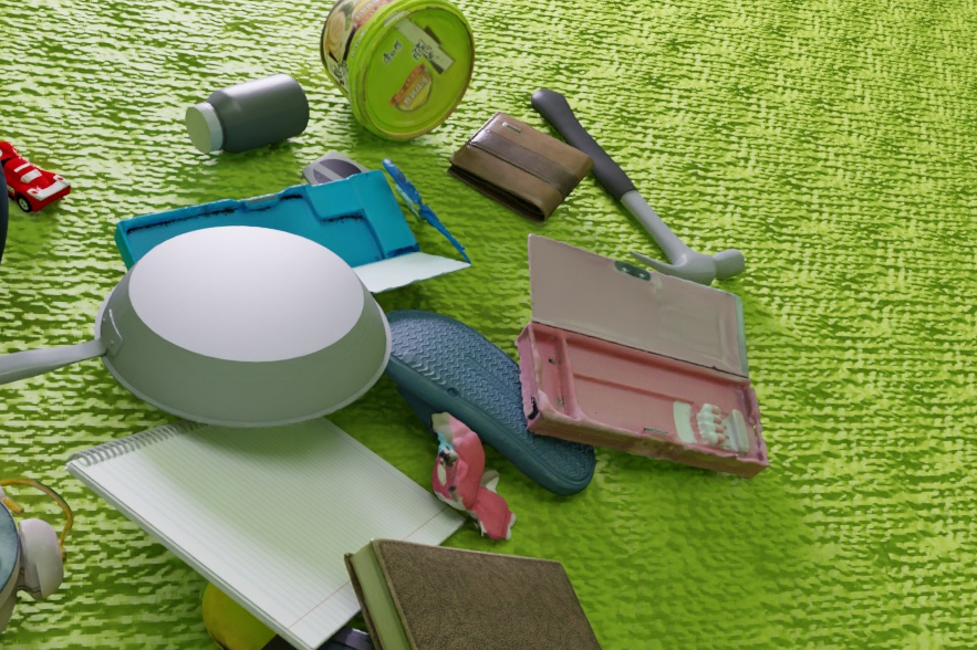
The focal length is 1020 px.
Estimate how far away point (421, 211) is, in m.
0.920
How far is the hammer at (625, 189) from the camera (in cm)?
106.6
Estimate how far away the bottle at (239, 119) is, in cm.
94.9
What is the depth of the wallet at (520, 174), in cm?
102.9
